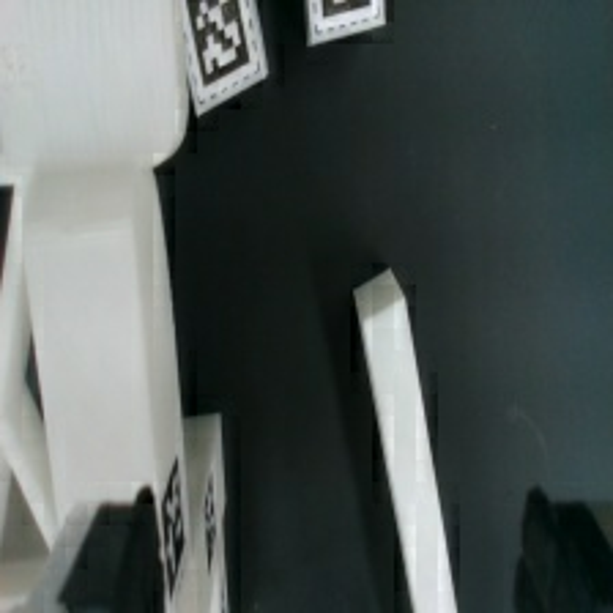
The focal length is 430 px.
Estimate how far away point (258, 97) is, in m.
0.21
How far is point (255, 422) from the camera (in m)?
0.23
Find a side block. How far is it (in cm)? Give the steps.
Location: (381, 307)
Endpoints: (385, 448), (428, 440)
Span in the image = √((428 − 385)² + (448 − 440)²) = 44 px
Real span ≈ 2.1 cm
Distance from the camera = focal length × real span ÷ span in the image = 430 × 2.1 ÷ 44 = 20.5 cm
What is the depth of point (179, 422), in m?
0.15
